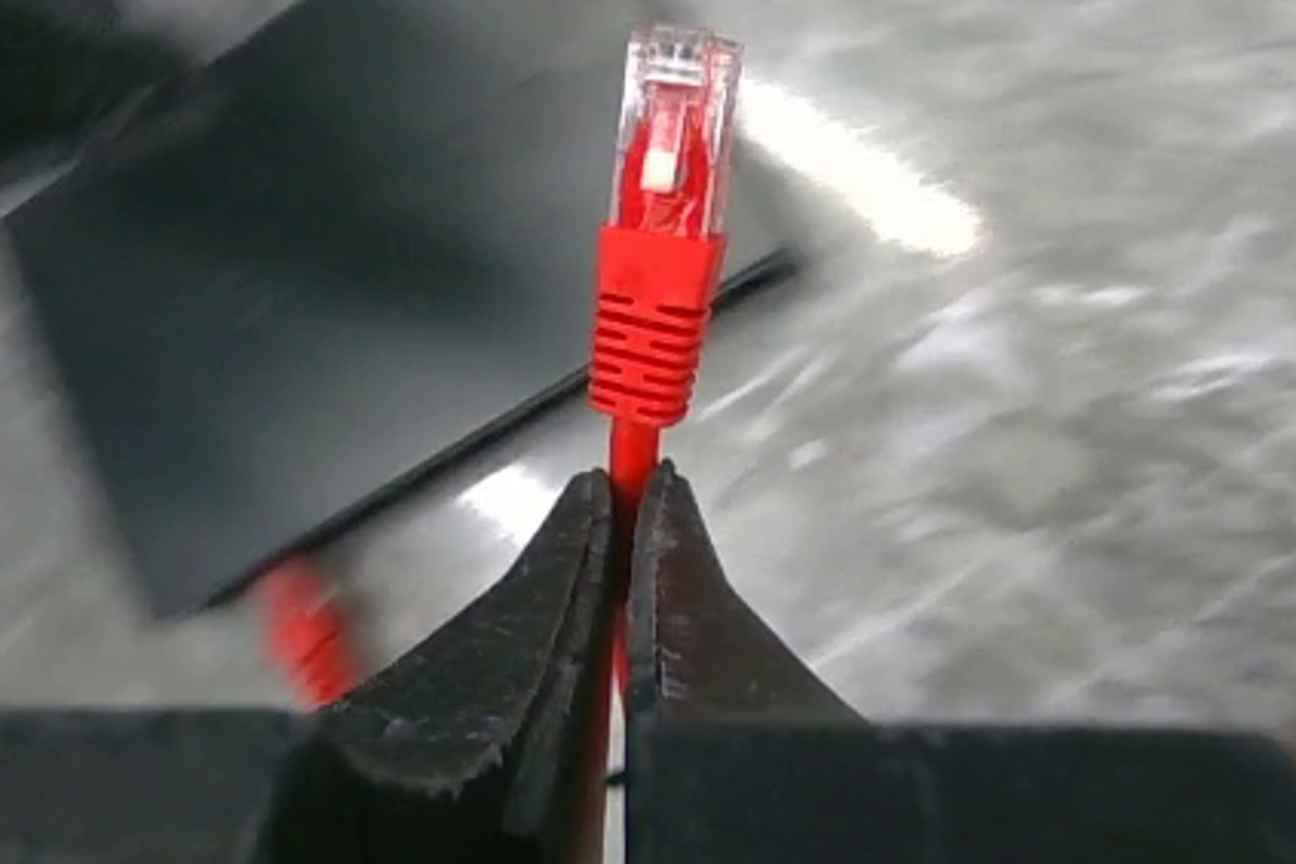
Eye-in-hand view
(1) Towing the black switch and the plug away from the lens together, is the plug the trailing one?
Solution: Yes
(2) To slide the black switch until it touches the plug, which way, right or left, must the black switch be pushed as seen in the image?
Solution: Right
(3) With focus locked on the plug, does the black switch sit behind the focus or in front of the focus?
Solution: Behind the focus
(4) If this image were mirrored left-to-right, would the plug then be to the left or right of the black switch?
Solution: Left
